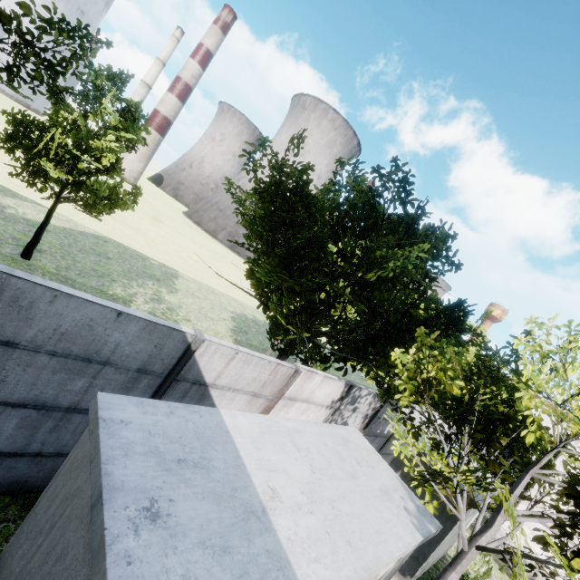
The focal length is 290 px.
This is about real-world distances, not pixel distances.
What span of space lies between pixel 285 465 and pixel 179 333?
2.61 m

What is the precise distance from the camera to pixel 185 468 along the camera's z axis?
281 centimetres

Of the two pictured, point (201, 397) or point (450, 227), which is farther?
point (450, 227)

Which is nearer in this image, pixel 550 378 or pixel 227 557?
pixel 227 557

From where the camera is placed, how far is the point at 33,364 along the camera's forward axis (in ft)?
12.9

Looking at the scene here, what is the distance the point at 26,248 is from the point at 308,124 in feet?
255

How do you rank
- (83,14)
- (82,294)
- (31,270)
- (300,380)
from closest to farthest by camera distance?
(82,294) → (300,380) → (31,270) → (83,14)

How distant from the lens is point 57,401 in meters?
4.37

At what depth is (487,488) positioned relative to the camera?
5574mm

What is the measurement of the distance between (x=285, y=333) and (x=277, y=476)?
7.27 meters

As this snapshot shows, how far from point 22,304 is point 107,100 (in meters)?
9.64

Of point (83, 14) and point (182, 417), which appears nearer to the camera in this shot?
point (182, 417)

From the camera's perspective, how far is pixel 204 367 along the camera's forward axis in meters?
5.50

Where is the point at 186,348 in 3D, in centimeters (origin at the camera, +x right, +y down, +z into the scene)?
(-182, 103, 509)

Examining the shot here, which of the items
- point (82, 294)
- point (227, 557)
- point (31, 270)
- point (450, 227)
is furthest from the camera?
point (31, 270)

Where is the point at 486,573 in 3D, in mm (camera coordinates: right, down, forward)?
(7987, 11528, 11805)

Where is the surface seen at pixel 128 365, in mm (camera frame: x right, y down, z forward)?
(-2606, 1219, 4672)

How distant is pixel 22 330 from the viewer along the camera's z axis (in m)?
3.68

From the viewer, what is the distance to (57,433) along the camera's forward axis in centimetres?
462

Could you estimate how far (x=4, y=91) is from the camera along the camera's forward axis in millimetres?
57406

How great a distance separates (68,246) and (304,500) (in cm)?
1634

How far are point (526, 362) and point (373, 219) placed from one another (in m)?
4.54

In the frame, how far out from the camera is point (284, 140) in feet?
252
